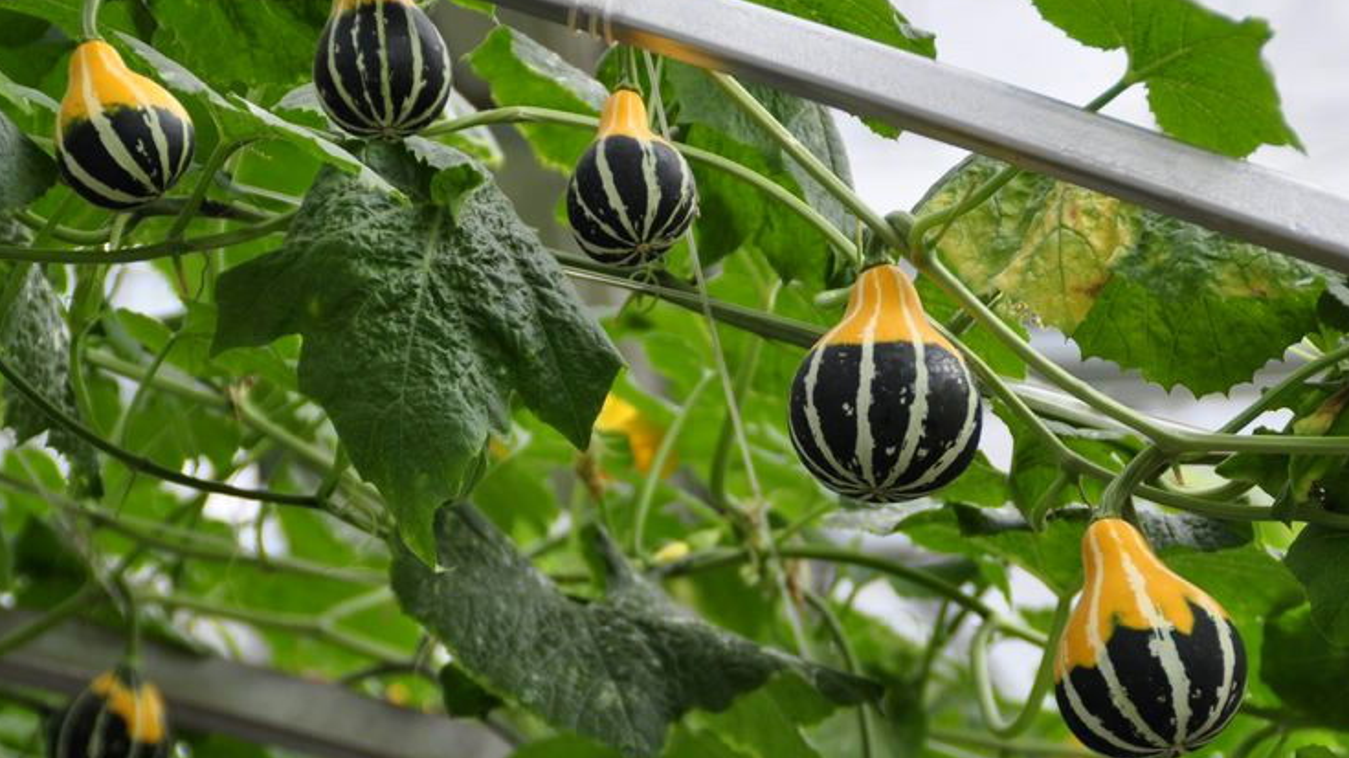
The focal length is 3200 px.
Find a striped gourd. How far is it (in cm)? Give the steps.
Location: (1144, 654)
Opposite edges: (1107, 520), (1171, 755)
Size in pixels = sqrt((1171 - 1107)^2 + (755 - 520)^2) = 244 px
True size ≈ 9.2 cm
Depth = focal length * true size / size in pixels = 3200 * 9.2 / 244 = 120.7 cm
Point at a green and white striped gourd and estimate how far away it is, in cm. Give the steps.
Location: (883, 399)
Opposite edges: (881, 265), (887, 501)
Size in pixels = sqrt((887 - 881)^2 + (501 - 265)^2) = 236 px
True size ≈ 8.9 cm
Depth = focal length * true size / size in pixels = 3200 * 8.9 / 236 = 120.7 cm
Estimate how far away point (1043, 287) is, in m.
1.378
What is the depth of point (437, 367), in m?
1.325
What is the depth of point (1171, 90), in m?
1.289
